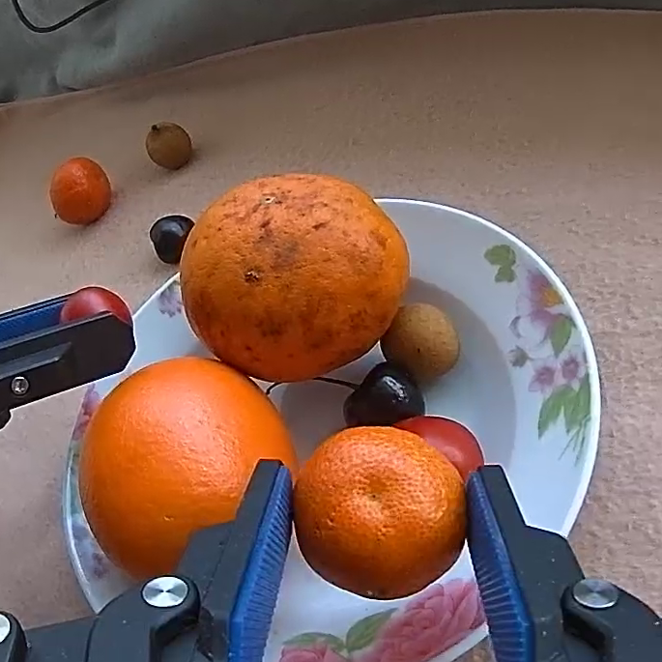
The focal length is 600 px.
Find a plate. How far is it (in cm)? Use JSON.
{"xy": [521, 384], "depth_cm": 17.2}
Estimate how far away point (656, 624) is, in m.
0.069
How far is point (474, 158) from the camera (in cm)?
26.4
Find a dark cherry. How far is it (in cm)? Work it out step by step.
Position in the image: (387, 396)
Opposite edges: (343, 408), (416, 384)
Apparent size = √((416 - 343)² + (408 - 384)²) = 77 px
Real size ≈ 2.4 cm
Distance = focal length · real size / apparent size = 600 · 2.4 / 77 = 18.7 cm
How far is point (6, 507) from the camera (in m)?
0.224
